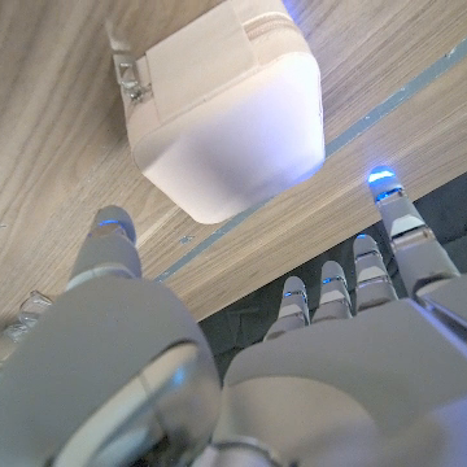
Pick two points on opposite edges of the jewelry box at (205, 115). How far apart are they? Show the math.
Physical size ≈ 9.0 cm
Edge pixels: (129, 138), (321, 83)
Size in the image = √((321 - 129)² + (138 - 83)²) = 200 px
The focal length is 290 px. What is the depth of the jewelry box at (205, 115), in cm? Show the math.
Depth = focal length · physical size / size in the image = 290 · 9.0 / 200 = 13.1 cm
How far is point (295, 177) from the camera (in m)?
0.181
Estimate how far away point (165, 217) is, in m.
0.271
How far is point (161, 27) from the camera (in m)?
0.136
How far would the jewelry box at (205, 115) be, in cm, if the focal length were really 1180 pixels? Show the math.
Depth = focal length · physical size / size in the image = 1180 · 9.0 / 200 = 53.1 cm
